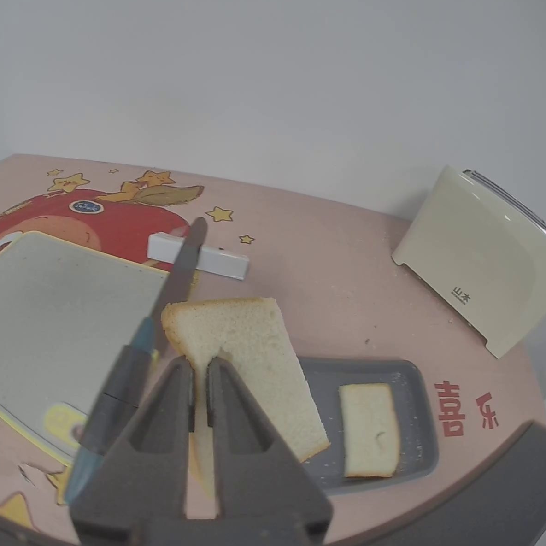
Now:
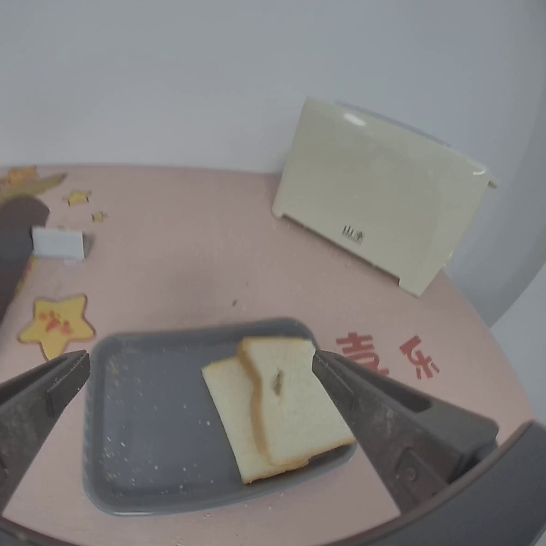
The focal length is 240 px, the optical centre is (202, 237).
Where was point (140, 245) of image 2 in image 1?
[288, 274]
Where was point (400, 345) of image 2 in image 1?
[476, 398]
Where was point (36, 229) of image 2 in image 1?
[204, 247]
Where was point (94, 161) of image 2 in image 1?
[227, 177]
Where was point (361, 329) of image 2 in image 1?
[453, 379]
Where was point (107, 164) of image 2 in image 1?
[239, 182]
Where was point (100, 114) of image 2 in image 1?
[241, 136]
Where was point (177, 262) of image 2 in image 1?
[320, 296]
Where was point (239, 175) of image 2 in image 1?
[360, 213]
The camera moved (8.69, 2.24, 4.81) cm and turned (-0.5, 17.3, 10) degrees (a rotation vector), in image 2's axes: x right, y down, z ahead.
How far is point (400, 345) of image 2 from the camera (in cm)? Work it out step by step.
In image 1: (476, 398)
Lens distortion: too large to triangulate
Depth by eye ~ 17.2 cm
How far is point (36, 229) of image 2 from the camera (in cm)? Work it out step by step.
In image 1: (204, 247)
Lens distortion: too large to triangulate
Depth by eye ~ 20.4 cm
